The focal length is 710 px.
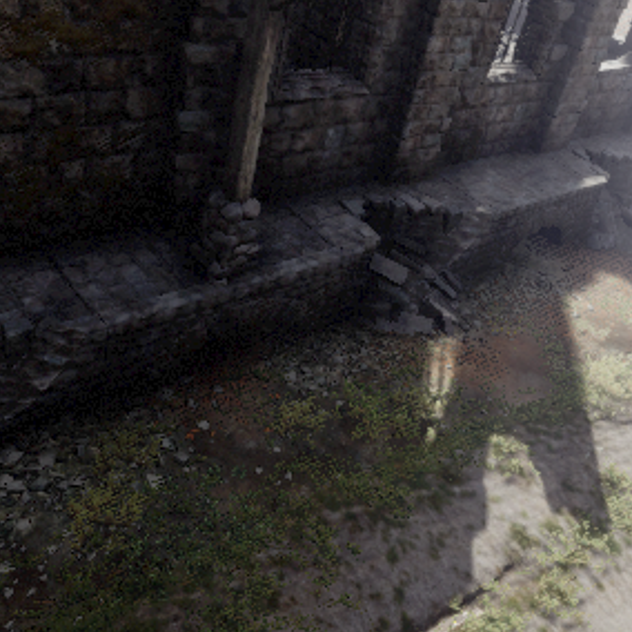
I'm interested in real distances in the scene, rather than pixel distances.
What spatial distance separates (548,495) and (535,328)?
418cm

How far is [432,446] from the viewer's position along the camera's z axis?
10534 mm

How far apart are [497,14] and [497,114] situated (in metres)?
2.58

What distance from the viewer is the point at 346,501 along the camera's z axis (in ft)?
30.9

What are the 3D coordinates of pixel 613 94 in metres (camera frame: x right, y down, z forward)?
(8.13, -6.07, 18.11)

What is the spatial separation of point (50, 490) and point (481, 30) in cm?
1065

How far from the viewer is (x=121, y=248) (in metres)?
10.6

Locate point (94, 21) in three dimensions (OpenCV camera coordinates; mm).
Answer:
(-2648, -3604, 8640)

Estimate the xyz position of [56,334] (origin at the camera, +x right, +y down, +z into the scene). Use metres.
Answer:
(-3.04, 0.16, 9.00)

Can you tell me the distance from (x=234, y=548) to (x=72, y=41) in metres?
6.21

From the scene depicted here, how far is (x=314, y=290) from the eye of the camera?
1134cm

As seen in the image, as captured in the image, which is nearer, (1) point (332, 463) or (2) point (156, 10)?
(2) point (156, 10)

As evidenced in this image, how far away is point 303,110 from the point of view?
11.6m

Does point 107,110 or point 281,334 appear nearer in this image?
point 107,110

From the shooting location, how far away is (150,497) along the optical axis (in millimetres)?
8951

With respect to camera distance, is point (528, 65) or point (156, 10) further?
point (528, 65)

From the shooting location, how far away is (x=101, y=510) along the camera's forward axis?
8666 mm

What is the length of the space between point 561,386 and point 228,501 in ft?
20.8

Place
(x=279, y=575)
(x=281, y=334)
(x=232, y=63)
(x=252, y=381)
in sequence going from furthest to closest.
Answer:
(x=281, y=334) > (x=252, y=381) > (x=232, y=63) > (x=279, y=575)

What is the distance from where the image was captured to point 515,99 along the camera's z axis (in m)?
15.3

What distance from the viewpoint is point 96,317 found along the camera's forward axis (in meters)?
9.20

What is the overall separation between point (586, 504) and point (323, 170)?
7.03 metres

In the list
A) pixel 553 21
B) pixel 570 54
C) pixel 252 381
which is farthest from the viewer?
pixel 570 54
